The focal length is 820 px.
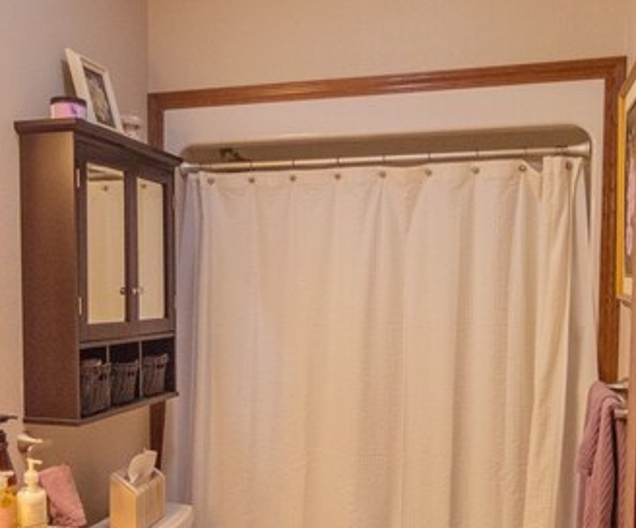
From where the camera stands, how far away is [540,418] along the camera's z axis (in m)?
2.54

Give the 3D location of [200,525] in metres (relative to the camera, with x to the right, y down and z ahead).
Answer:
(-0.41, 0.91, 2.76)

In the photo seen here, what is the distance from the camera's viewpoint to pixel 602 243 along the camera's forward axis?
2.56 m

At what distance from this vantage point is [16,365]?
199cm

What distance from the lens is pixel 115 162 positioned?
2221 mm

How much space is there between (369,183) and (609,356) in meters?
0.88

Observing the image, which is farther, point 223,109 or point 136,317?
point 223,109

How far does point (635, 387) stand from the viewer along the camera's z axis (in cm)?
102

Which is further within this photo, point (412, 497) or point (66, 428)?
point (412, 497)

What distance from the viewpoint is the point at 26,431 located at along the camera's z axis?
6.74 ft

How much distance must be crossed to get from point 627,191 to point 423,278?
653 millimetres

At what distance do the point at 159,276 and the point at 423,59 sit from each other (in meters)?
1.07

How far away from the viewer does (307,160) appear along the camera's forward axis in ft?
9.77

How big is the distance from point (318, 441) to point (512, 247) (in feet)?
2.82

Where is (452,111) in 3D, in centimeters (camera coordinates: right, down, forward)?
(41, -46, 268)

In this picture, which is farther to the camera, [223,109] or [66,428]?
[223,109]

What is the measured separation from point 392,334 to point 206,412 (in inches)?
27.1

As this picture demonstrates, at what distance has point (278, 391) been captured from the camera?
2.73m

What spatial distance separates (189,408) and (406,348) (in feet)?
2.56

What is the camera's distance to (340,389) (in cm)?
269

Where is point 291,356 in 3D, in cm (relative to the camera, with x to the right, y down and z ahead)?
(-9, 31, 273)
